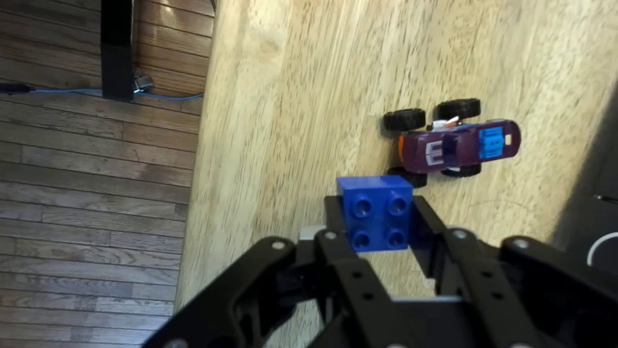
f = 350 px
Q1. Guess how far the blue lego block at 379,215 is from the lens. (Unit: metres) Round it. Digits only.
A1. 0.16

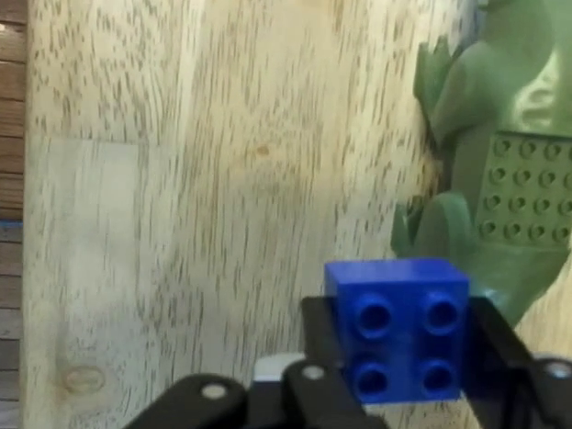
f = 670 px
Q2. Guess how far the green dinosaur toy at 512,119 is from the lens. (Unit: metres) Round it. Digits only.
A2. 0.20

